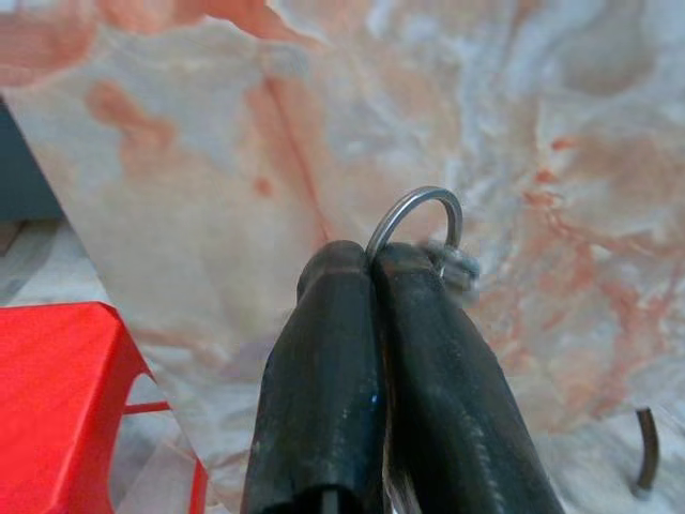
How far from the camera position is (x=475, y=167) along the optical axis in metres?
0.27

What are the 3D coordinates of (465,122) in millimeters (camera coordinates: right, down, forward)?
(72, -75, 249)

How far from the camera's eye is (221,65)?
0.20m

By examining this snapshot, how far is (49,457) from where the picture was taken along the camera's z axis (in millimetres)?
385

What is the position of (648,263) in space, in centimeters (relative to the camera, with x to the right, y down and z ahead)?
(28.0, 1.1, 38.8)

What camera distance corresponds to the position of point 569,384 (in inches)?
19.71

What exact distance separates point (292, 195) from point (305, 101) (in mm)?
55

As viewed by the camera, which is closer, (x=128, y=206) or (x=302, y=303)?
(x=302, y=303)

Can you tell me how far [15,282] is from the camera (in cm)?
116.9

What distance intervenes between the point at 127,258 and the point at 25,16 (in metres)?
0.13

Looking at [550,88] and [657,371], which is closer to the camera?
[550,88]

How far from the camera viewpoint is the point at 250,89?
0.682 ft

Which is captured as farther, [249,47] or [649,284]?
[649,284]

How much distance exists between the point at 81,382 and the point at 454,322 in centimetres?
48.7

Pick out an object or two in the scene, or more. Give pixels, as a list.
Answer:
- metal ring (423, 210)

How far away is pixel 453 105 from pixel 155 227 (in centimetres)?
18.1

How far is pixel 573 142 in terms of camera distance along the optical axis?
0.917 ft

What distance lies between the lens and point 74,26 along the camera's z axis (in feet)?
0.58
